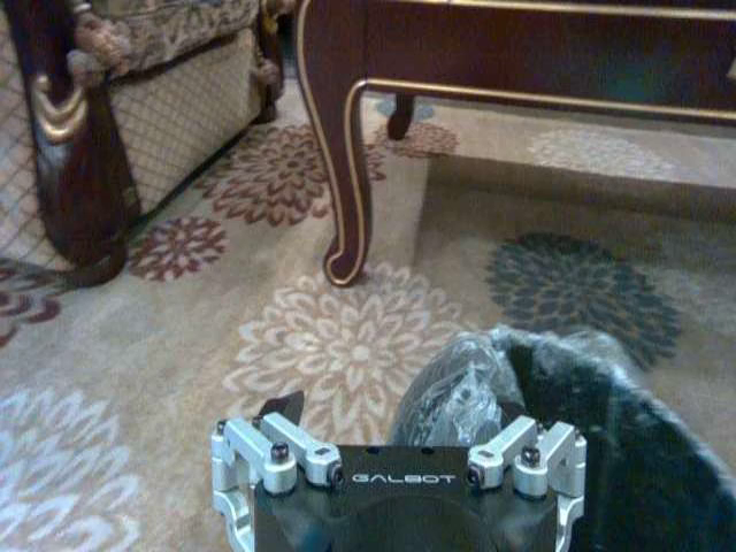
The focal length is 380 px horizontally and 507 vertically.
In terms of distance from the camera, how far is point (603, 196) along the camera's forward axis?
1076 millimetres

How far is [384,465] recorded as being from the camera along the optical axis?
0.461 ft

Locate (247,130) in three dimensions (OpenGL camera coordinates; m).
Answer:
(-0.444, 0.395, -1.335)

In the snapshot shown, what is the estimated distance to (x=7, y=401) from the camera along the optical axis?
607mm

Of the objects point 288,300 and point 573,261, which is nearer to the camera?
point 288,300

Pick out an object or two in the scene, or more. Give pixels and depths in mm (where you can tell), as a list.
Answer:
- bag (460, 385)
- bin (622, 450): 251 mm
- table leg (334, 151): 684 mm

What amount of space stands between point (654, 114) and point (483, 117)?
987 millimetres

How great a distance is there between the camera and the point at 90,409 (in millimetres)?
598

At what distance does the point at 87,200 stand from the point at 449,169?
0.918 metres

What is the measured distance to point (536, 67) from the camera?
0.552m

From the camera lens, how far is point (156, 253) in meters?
0.873

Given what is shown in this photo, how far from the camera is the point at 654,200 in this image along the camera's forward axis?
1059mm

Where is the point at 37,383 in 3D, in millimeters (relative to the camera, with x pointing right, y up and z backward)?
(-568, -136, -630)

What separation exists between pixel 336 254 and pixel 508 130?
3.069ft

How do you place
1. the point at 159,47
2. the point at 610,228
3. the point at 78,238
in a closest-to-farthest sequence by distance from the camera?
the point at 78,238 → the point at 159,47 → the point at 610,228

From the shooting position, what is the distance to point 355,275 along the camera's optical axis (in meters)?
0.788

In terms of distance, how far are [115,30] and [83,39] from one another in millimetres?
64

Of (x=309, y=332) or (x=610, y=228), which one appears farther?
(x=610, y=228)
